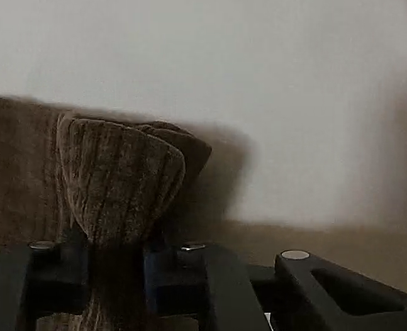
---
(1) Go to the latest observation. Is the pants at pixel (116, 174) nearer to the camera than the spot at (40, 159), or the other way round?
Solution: the pants at pixel (116, 174)
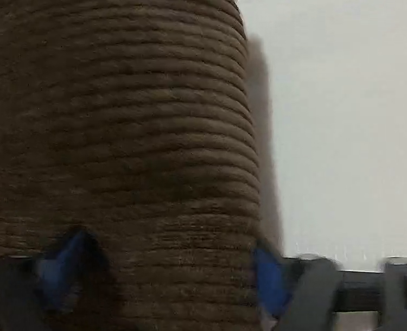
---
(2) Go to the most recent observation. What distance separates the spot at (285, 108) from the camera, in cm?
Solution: roughly 20.2 centimeters
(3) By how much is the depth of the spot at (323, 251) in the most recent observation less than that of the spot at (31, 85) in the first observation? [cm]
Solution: 5.1 centimeters
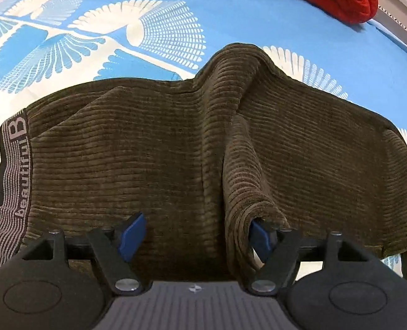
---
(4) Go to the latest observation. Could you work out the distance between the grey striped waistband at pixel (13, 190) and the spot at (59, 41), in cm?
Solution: roughly 28.2 centimeters
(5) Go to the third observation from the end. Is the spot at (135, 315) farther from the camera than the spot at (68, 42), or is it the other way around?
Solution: the spot at (68, 42)
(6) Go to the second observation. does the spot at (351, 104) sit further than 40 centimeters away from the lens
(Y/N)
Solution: N
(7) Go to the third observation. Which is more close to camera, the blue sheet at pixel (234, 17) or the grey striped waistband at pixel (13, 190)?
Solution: the grey striped waistband
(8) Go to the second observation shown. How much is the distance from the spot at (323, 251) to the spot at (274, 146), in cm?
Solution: roughly 5.7 centimeters
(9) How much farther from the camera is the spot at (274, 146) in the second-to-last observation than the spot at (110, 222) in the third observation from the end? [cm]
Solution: 6.8 centimeters
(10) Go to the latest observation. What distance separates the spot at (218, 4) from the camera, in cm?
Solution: roughly 38.3 centimeters
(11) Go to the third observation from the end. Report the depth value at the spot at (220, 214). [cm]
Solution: roughly 16.4 centimeters
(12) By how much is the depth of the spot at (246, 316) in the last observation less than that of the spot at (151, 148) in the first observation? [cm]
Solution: 8.1 centimeters
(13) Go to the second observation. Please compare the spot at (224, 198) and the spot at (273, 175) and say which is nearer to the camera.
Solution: the spot at (224, 198)
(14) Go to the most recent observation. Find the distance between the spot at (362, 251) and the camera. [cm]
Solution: roughly 7.3 centimeters
